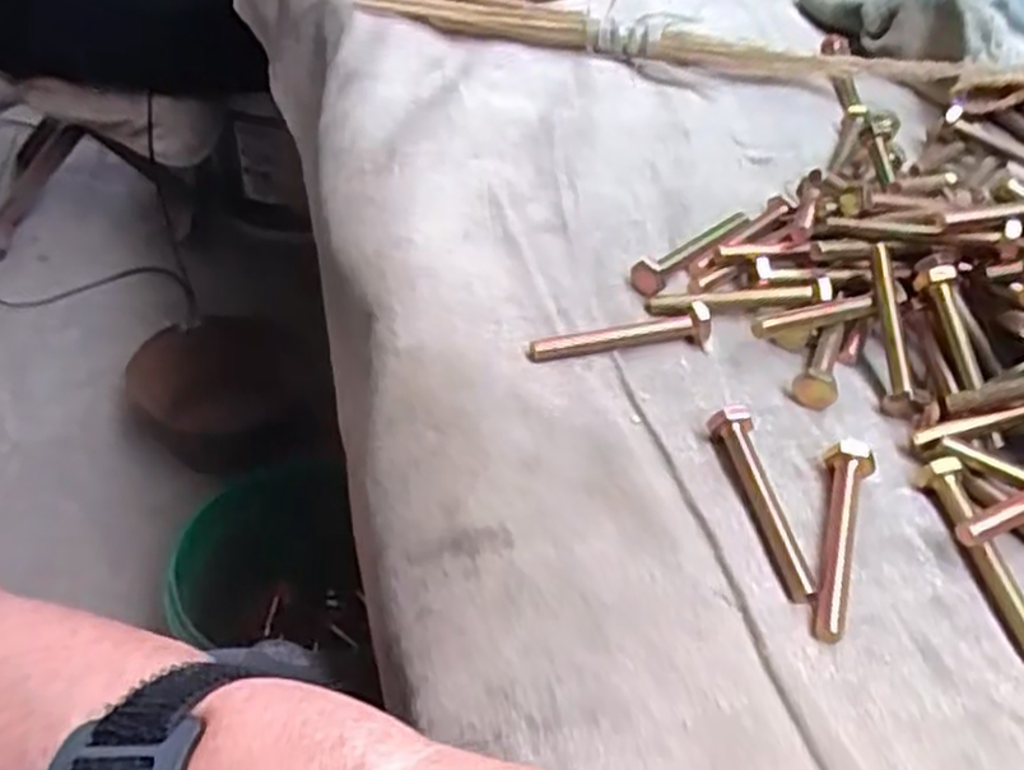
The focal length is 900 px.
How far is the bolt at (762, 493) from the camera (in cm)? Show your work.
Edges: (723, 408), (797, 603)
Physical size ≈ 6.3 cm
Apparent size = √((797 − 723)² + (603 − 408)²) = 209 px
Depth = focal length × physical size ÷ apparent size = 900 × 6.3 ÷ 209 = 27.1 cm
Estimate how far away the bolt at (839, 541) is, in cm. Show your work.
Edges: (850, 438), (837, 642)
Physical size ≈ 5.9 cm
Apparent size = √((850 − 837)² + (642 − 438)²) = 204 px
Depth = focal length × physical size ÷ apparent size = 900 × 5.9 ÷ 204 = 26.0 cm
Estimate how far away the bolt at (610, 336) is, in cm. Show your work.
Edges: (530, 342), (711, 325)
Physical size ≈ 6.4 cm
Apparent size = √((711 − 530)² + (342 − 325)²) = 182 px
Depth = focal length × physical size ÷ apparent size = 900 × 6.4 ÷ 182 = 31.6 cm
